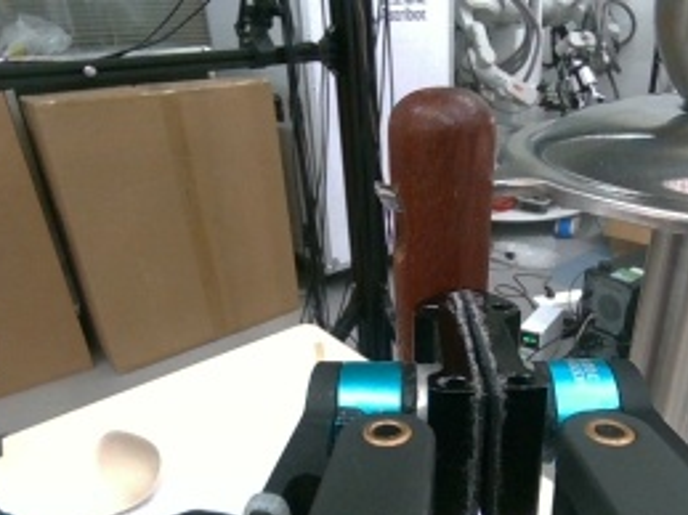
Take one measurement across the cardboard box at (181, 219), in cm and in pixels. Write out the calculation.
Physical size: about 75.0 cm
Edge pixels: (68, 235), (286, 206)
Apparent size = sqrt((286 - 68)^2 + (235 - 206)^2) = 220 px
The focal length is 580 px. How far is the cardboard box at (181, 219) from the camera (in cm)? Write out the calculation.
Distance from the camera = focal length * physical size / apparent size = 580 * 75.0 / 220 = 197.7 cm
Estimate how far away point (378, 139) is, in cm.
150.1
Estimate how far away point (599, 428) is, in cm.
7.3
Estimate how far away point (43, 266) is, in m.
1.829
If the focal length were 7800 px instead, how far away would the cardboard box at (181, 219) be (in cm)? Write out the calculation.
Distance from the camera = focal length * physical size / apparent size = 7800 * 75.0 / 220 = 2659.1 cm
